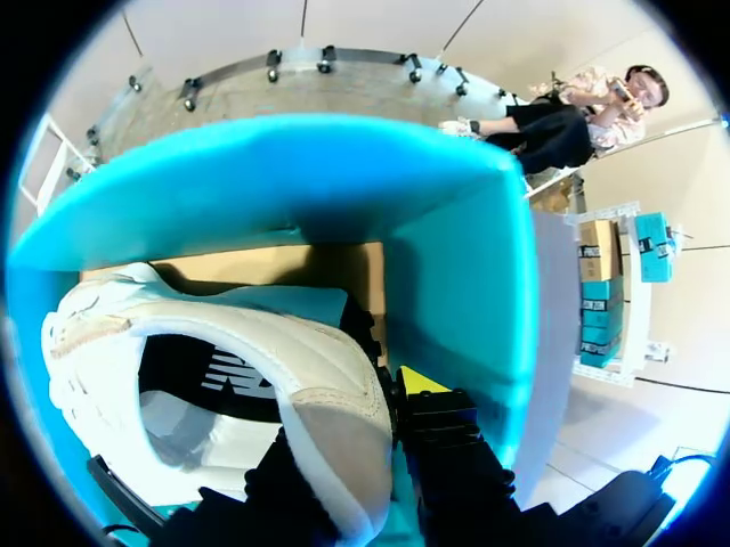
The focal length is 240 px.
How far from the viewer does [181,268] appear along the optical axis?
0.472 feet

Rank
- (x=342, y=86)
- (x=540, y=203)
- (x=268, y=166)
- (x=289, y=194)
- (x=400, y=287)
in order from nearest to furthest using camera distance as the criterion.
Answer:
(x=268, y=166) < (x=289, y=194) < (x=400, y=287) < (x=342, y=86) < (x=540, y=203)

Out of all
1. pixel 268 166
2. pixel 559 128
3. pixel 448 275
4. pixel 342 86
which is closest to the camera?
pixel 268 166

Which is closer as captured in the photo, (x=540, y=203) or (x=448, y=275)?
(x=448, y=275)

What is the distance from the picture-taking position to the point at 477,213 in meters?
0.075

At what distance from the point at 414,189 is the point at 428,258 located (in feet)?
0.136

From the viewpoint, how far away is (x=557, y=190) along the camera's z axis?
1.050 meters

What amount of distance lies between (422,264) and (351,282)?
7.5cm

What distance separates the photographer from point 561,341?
269 mm

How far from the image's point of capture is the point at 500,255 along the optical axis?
67mm

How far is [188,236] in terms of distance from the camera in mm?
99

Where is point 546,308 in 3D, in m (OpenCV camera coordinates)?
(0.216, 0.036, 0.258)

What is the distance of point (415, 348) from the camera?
0.447 feet

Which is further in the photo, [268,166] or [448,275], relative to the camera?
[448,275]

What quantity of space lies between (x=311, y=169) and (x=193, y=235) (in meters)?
0.092

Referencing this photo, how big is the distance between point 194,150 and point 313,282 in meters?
0.140

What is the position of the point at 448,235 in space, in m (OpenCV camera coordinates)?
(0.028, -0.019, 0.095)

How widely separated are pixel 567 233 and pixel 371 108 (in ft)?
3.754

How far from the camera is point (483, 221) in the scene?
0.239ft

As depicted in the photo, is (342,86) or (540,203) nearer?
(342,86)

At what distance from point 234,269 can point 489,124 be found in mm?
1031

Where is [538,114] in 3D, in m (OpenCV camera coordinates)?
(0.609, -0.640, 0.606)

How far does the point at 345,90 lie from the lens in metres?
0.970
